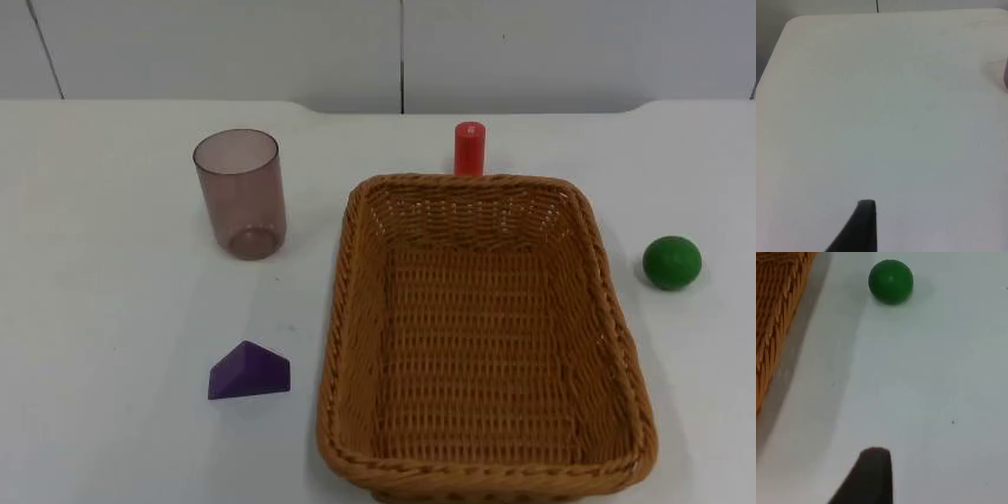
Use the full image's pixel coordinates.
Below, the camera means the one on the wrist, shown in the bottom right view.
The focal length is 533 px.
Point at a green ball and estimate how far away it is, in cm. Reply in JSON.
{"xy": [889, 280], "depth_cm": 49.3}
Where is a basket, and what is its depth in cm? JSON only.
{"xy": [802, 282], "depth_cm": 48.3}
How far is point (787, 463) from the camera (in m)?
0.412
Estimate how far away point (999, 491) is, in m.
0.389
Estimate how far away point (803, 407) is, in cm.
44.5
